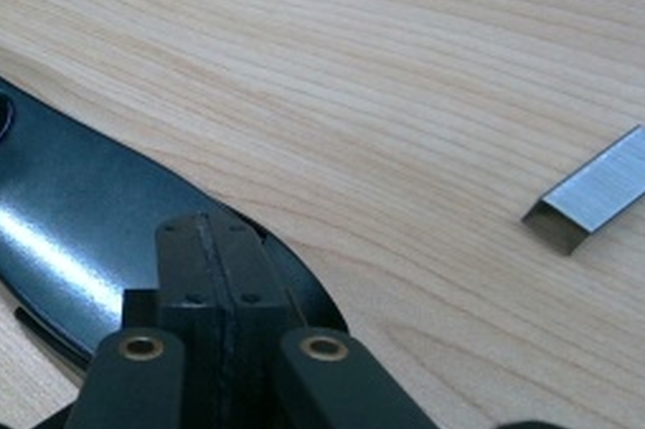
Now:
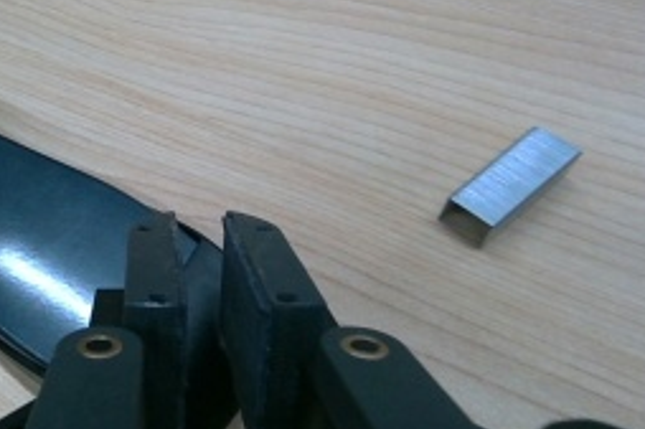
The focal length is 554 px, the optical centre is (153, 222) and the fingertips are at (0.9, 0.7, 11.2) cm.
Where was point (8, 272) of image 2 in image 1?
[53, 254]
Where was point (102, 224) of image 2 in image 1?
[158, 210]
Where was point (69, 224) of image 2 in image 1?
[121, 207]
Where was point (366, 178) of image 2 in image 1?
[441, 171]
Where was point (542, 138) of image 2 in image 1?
out of view
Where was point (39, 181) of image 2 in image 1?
[87, 157]
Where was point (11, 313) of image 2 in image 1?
[55, 299]
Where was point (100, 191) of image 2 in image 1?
[155, 174]
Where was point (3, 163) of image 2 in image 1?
[48, 135]
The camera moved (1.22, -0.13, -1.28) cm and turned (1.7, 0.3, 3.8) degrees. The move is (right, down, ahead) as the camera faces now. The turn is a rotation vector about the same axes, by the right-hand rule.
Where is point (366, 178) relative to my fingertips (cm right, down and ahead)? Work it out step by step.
Same point in image 1: (441, 171)
Lens distortion: small
Corrected for the turn = (441, 171) rotated by (-1.7, -0.3, -3.8) degrees = (433, 169)
Shift in x = 433 - 366 = 67 px
Pixels from centre = 433 - 153 = 280 px
Depth = (focal length × move right - pixels from centre × move ahead) / shift = (554 × 1.22 - 280 × (-1.28)) / 67 = (675.88 - (-358.4)) / 67 = 1034.28 / 67 = 15.4 cm
Right of the camera = (x - centre x) × depth / focal length = (366 - 153) × 15.4 / 554 = 5.9 cm
Down from the camera = (y - centre y) × depth / focal length = (178 - 222) × 15.4 / 554 = -1.2 cm
Offset = (right, down, depth) - fingertips = (5.9, -1.2, 15.4) - (0.9, 0.7, 11.2) = (5.0, -1.9, 4.2) cm
Between the fingers? no
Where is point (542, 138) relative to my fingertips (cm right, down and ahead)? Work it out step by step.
Same point in image 1: out of view, so can't triangulate
Estimated depth ≈ 13.9 cm
Right of the camera = (x - centre x) × depth / focal length = (542 - 153) × 13.9 / 554 = 9.8 cm
Down from the camera = (y - centre y) × depth / focal length = (138 - 222) × 13.9 / 554 = -2.1 cm
Offset = (right, down, depth) - fingertips = (9.8, -2.1, 13.9) - (0.9, 0.7, 11.2) = (8.9, -2.8, 2.7) cm
Between the fingers? no
